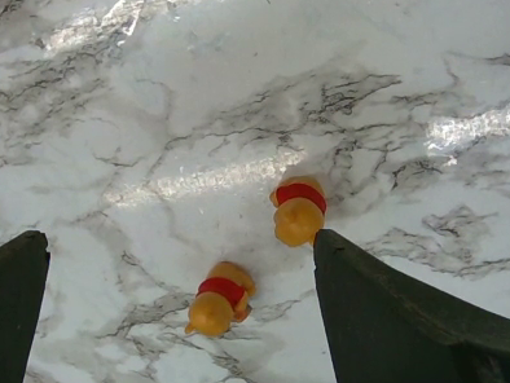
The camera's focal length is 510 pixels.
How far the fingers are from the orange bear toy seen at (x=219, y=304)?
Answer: Approx. 154 mm
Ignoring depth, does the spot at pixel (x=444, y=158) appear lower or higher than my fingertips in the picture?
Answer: Higher
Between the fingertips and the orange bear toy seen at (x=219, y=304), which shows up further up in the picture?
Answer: The fingertips
